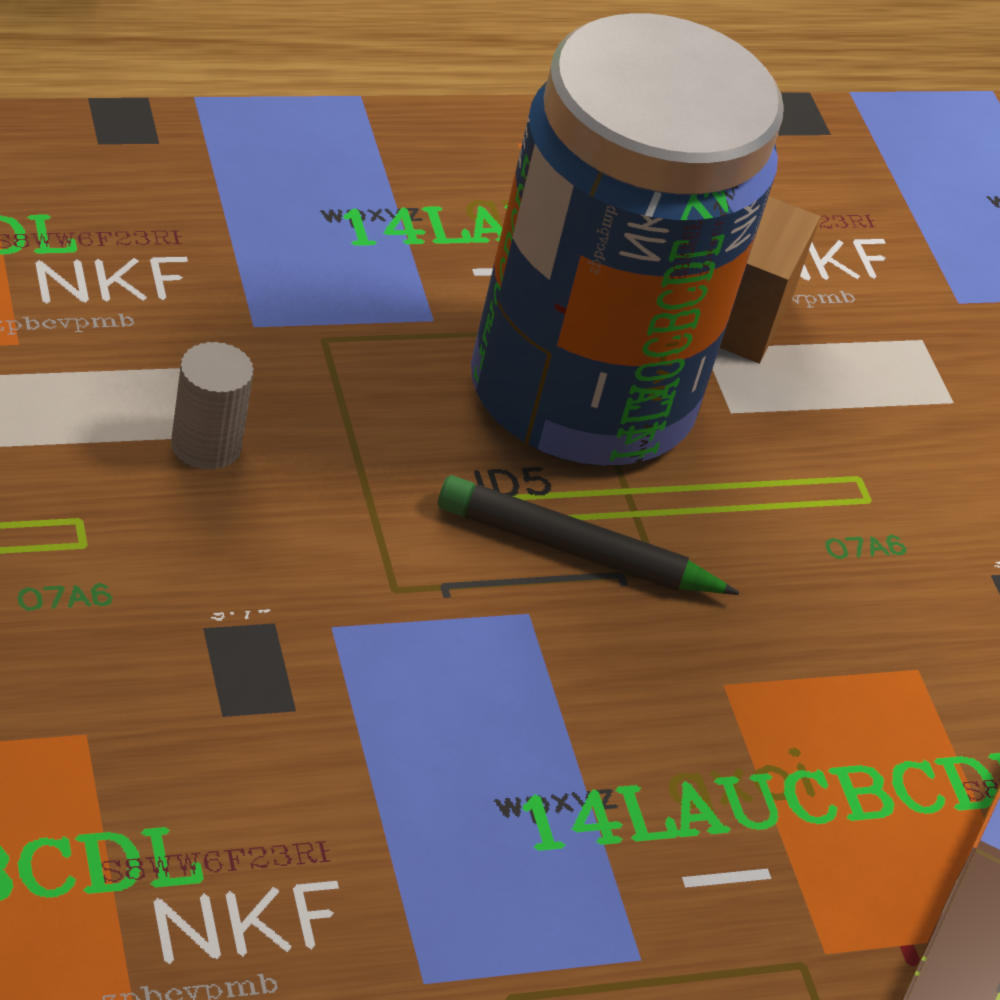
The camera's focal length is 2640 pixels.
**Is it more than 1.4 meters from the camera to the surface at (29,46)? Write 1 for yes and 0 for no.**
1

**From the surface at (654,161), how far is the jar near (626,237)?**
Somewhere around 0.026 meters.

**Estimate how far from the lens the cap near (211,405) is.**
The cap near (211,405) sits about 0.762 meters away.

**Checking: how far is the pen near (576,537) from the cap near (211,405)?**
It comes to 0.113 meters.

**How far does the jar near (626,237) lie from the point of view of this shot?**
Depth: 0.739 meters.

